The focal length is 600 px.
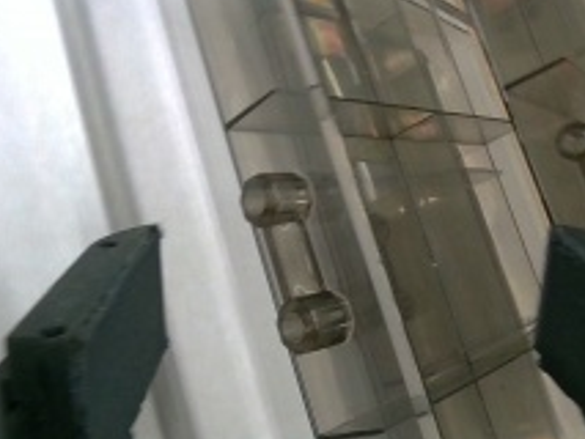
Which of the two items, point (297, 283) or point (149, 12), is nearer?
point (297, 283)

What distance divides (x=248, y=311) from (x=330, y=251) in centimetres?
5.7

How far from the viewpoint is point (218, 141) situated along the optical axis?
0.180 meters

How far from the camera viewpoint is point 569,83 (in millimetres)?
154

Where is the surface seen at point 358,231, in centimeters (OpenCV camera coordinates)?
(1.2, 0.2, 11.2)

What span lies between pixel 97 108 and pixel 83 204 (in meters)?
0.028

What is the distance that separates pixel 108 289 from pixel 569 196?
0.123 metres

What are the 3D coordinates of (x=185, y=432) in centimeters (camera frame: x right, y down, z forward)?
(-2.4, 4.9, 13.6)

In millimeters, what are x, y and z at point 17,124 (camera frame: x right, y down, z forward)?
(-61, -21, 134)

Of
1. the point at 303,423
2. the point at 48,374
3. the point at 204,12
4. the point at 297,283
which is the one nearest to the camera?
the point at 48,374

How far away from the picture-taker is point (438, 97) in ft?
0.624

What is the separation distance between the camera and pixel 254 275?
17.1 cm

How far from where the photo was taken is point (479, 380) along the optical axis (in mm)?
176

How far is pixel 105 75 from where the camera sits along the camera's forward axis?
158mm

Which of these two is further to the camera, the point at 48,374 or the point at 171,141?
the point at 171,141

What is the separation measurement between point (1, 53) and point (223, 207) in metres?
0.068

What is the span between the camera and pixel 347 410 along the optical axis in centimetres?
11.6

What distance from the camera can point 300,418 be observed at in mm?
165

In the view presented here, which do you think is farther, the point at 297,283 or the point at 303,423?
the point at 303,423

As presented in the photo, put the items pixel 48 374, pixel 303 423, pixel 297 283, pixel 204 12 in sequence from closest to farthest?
pixel 48 374 → pixel 297 283 → pixel 204 12 → pixel 303 423

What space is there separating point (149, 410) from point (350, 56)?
0.126m

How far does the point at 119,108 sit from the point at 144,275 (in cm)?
8.3

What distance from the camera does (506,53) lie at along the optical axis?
0.164 metres
